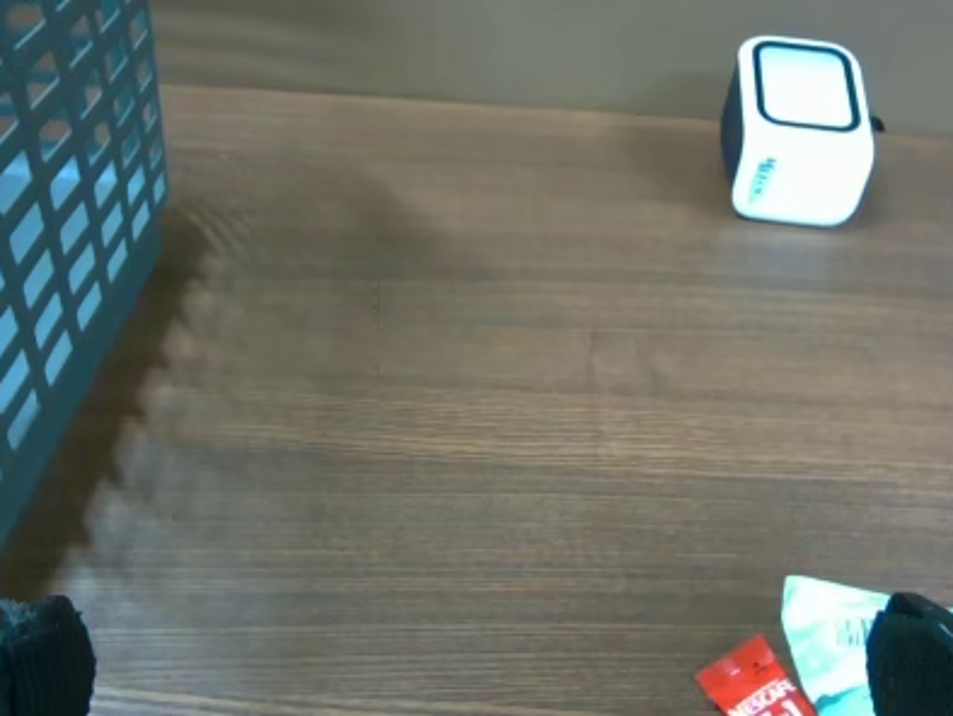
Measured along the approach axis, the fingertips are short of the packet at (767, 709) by 14.0 centimetres.
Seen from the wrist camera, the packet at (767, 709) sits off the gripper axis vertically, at 18.1 centimetres down.
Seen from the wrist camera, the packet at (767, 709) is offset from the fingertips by 11.0 centimetres right.
